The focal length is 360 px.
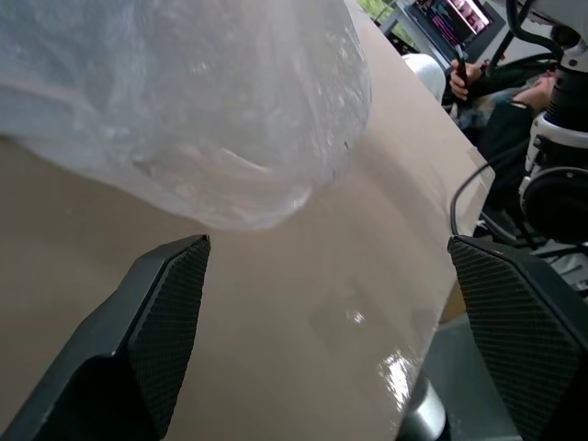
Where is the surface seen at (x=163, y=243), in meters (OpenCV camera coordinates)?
(-0.033, 0.006, 0.093)

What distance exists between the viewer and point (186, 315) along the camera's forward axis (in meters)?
0.08

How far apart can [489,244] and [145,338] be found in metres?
0.08

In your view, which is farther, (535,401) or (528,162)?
(528,162)

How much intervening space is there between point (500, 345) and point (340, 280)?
0.310 feet

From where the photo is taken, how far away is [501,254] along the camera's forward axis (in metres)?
0.08

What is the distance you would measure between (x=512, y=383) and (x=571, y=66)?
0.28 metres

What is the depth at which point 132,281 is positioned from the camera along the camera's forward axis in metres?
0.07

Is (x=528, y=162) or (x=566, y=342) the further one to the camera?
(x=528, y=162)

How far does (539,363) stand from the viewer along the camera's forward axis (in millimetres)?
64

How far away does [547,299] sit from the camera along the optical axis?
0.06 m

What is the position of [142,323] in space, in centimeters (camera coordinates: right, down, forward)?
(-2.6, 1.8, 6.2)

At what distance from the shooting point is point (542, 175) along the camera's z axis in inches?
11.40

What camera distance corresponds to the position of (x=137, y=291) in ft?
0.22

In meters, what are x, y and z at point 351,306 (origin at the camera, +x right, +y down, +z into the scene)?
(0.026, 0.039, 0.164)

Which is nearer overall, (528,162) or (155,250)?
(155,250)

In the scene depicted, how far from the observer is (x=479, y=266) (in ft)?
0.29

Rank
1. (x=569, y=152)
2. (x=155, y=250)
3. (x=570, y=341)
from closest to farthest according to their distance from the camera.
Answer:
(x=570, y=341) < (x=155, y=250) < (x=569, y=152)

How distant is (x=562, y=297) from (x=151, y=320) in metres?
0.07

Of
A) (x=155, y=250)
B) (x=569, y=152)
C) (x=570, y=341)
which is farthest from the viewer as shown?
(x=569, y=152)

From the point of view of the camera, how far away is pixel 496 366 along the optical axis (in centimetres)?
7.9
